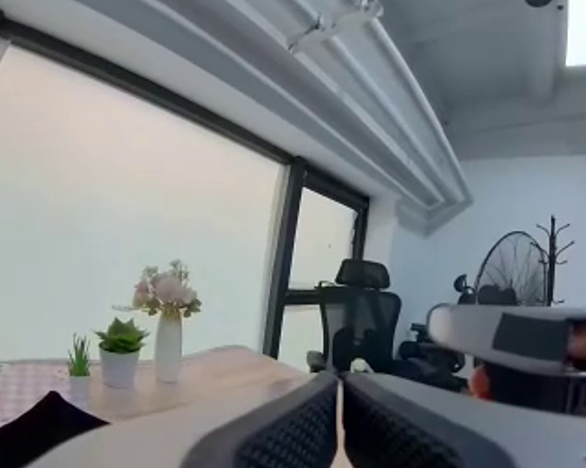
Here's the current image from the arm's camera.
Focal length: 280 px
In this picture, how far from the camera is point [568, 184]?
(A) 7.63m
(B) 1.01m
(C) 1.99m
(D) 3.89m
C
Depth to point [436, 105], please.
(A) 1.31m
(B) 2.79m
B
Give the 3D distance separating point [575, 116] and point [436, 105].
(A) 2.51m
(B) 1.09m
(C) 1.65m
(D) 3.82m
C
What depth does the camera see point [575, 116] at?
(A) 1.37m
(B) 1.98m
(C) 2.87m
B
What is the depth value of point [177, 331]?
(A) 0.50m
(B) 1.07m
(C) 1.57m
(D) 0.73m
D
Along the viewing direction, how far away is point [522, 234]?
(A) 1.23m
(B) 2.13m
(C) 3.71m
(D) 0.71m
B
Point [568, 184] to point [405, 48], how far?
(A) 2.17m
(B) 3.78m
A
